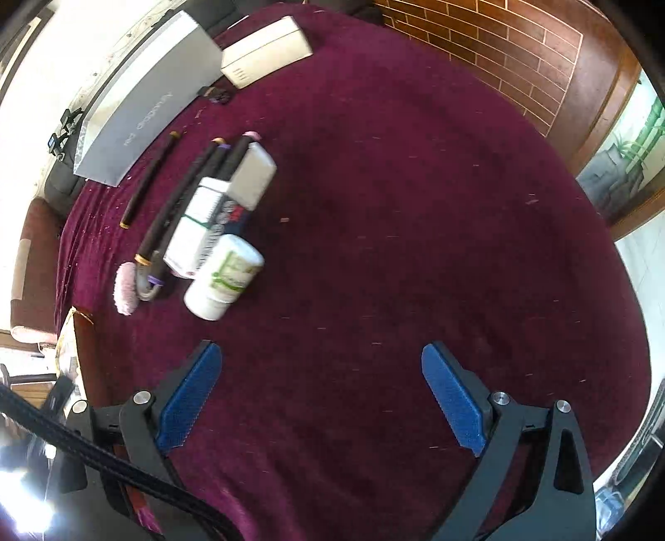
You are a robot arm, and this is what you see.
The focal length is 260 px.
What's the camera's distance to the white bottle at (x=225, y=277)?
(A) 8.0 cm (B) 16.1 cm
(B)

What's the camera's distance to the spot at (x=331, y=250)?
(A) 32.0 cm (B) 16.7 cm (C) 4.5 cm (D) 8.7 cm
(B)

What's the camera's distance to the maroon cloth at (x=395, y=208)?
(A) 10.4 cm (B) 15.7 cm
(B)

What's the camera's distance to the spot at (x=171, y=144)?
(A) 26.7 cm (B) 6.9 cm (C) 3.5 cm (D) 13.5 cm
(A)

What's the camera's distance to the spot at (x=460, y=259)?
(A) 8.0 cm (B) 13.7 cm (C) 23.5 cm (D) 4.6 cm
(B)

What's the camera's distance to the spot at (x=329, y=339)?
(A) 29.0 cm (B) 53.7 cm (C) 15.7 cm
(C)

